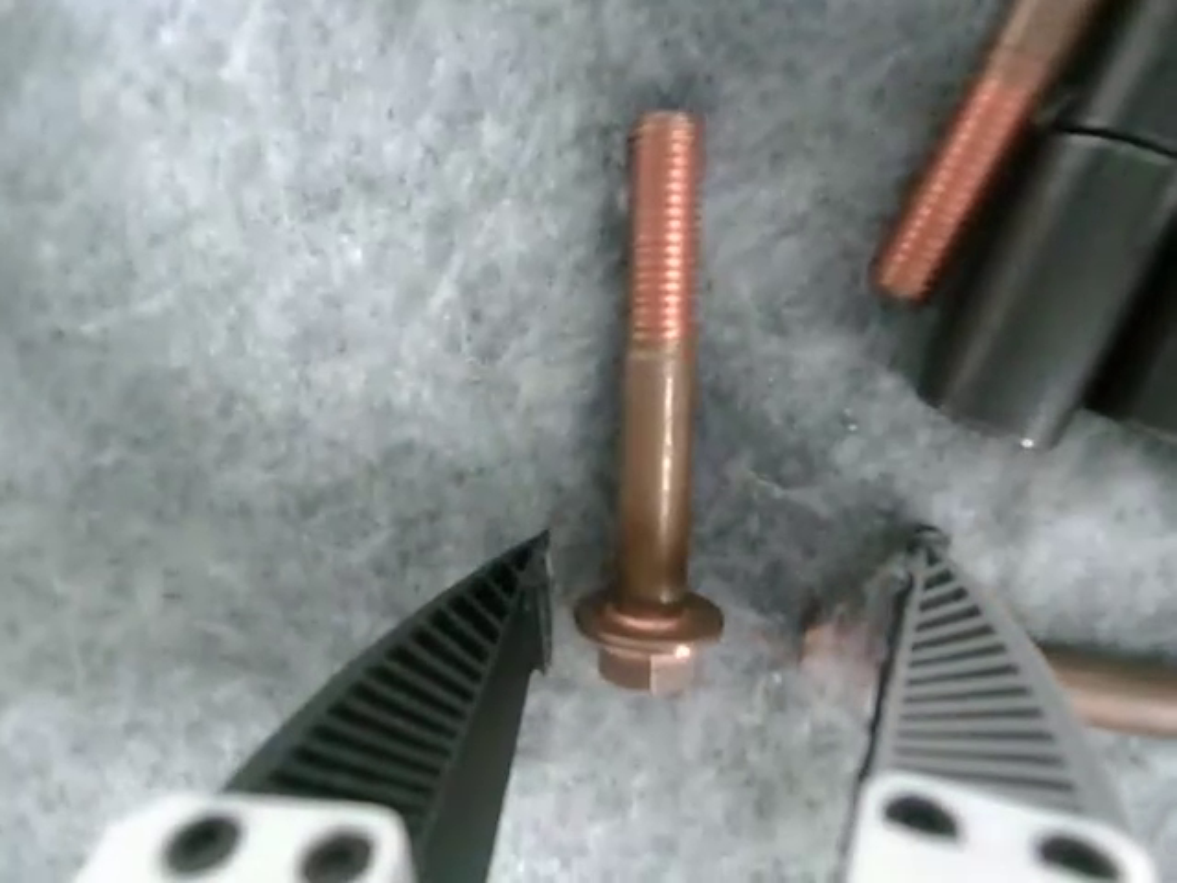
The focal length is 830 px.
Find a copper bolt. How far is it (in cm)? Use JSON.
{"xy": [659, 368], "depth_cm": 10.4}
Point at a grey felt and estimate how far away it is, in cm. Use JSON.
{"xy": [276, 278], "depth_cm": 11.3}
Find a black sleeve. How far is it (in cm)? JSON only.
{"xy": [1028, 313], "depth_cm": 9.3}
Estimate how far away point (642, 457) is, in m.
0.107
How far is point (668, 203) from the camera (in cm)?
9.9
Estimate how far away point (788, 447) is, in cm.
11.4
